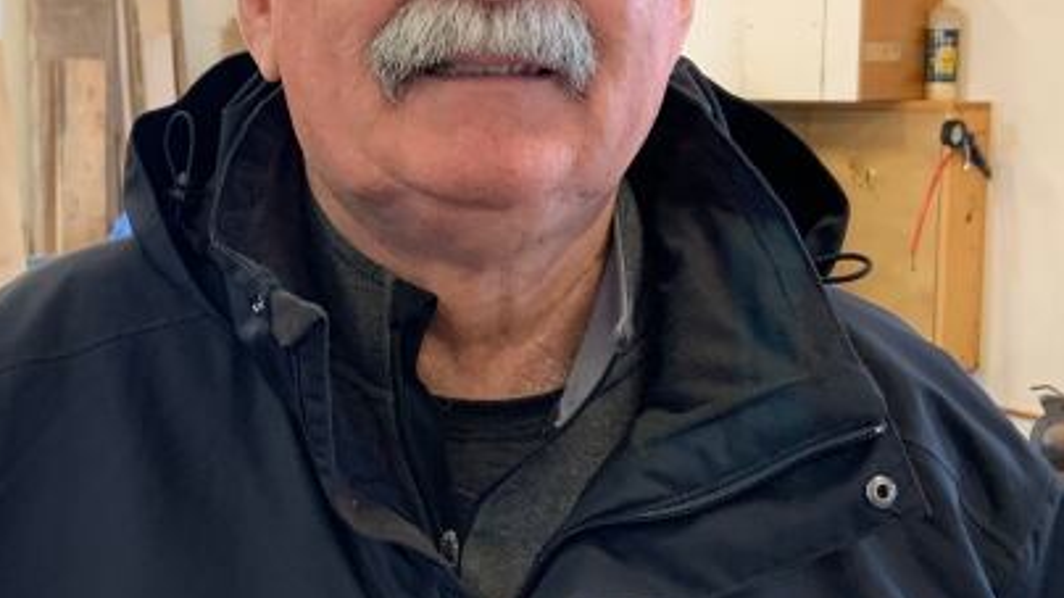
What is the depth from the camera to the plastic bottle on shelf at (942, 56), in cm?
369.5
